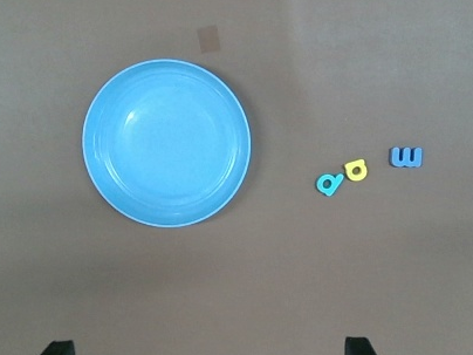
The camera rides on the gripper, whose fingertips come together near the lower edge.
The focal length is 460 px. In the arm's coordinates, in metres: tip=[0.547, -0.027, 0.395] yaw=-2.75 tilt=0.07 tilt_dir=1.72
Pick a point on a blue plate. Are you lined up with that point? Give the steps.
Blue plate: pixel (165, 136)
Where the gripper would land: (237, 179)
Offset right in the picture ≈ -0.088 m
Offset up in the picture ≈ 0.052 m
Picture right, in the arm's axes = (cos(yaw), sin(yaw)) = (cos(-2.75), sin(-2.75)) = (-0.924, -0.382)
Picture up, in the arm's axes = (-sin(yaw), cos(yaw)) = (0.382, -0.924)
Move = offset right × picture right + offset up × picture up = -0.088 × (-0.924, -0.382) + 0.052 × (0.382, -0.924) = (0.101, -0.014) m
Goal = tip + move = (0.547, -0.027) + (0.101, -0.014) = (0.648, -0.041) m
Length of the move = √(0.101² + (-0.014)²) = 0.102 m
Lined up (within 0.02 m)? 0.102 ≥ 0.02, so no
